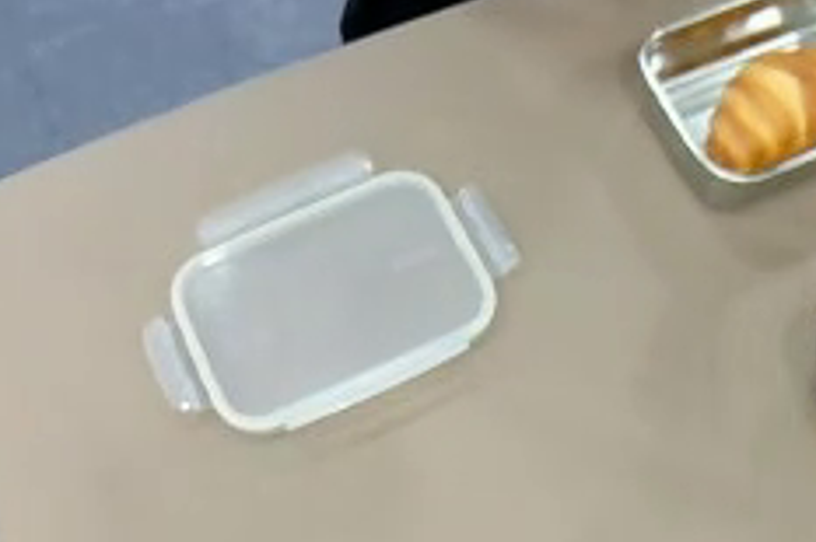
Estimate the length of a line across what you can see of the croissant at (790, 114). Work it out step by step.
Actual span ≈ 6.9 cm
Edges: (761, 55), (808, 149)
Apparent span = √((808 − 761)² + (149 − 55)²) = 105 px
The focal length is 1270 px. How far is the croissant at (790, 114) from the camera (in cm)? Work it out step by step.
Distance = focal length × actual span / apparent span = 1270 × 6.9 / 105 = 83.5 cm
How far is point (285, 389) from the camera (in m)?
0.76
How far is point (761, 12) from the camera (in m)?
0.84
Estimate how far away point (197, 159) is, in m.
0.82
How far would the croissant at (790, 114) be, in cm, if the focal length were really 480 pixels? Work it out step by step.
Distance = focal length × actual span / apparent span = 480 × 6.9 / 105 = 31.5 cm
